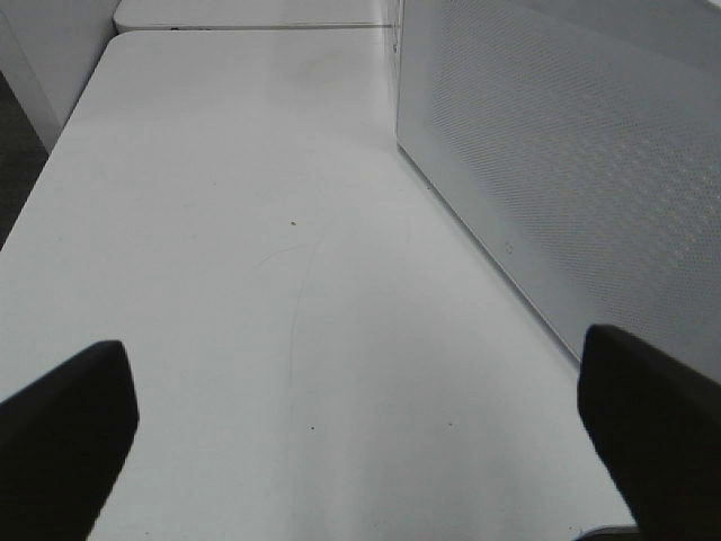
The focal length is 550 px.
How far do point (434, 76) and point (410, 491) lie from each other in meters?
0.300

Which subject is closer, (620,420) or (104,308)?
(620,420)

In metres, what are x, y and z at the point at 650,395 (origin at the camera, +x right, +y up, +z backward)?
(0.050, -0.026, -0.097)

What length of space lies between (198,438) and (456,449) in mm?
166

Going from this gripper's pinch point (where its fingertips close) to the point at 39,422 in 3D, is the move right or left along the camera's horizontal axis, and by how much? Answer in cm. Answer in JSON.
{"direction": "left", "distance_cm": 5.0}

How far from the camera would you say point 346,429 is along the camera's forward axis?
0.363 meters

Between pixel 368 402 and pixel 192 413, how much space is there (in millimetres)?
118

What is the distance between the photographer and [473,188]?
0.438m

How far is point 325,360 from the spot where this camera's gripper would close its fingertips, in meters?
0.281

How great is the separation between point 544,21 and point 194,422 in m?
0.325

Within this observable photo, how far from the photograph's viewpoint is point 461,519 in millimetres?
327

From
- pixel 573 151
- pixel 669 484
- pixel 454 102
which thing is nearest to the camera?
pixel 669 484

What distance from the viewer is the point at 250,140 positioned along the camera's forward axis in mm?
558

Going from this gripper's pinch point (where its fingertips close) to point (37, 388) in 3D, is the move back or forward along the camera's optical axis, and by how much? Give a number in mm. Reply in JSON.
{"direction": "back", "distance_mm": 25}

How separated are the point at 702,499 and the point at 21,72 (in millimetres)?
612

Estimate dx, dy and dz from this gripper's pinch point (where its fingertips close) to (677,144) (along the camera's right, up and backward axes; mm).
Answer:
(146, 78, -136)

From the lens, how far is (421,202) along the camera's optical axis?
19.52 inches

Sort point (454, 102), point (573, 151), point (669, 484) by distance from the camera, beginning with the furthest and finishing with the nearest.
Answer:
1. point (454, 102)
2. point (573, 151)
3. point (669, 484)

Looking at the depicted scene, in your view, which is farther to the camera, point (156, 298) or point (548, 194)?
point (156, 298)

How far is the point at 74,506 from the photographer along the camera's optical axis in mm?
98

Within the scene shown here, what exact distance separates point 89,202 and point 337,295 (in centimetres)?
25.0

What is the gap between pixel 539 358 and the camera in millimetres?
393

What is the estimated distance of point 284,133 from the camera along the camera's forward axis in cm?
56.3

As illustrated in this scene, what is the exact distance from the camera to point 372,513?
33.0 centimetres

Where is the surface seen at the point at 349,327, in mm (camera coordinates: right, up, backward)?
(-6, -61, -413)

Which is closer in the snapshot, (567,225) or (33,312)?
(567,225)

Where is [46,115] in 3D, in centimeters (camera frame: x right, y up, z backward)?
(-31.5, 13.2, -56.8)
